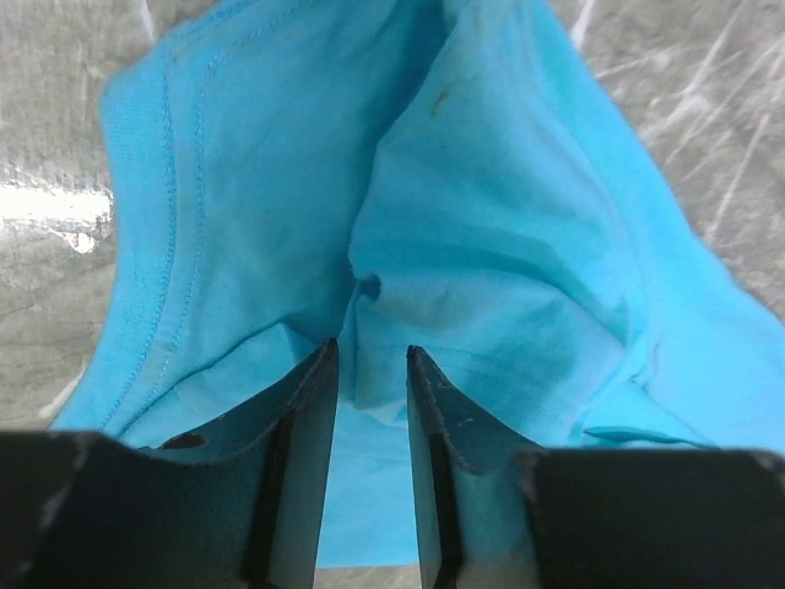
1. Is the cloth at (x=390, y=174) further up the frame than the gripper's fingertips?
Yes.
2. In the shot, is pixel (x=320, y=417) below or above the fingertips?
Below.
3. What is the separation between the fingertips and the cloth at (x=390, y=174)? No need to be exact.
2 inches.
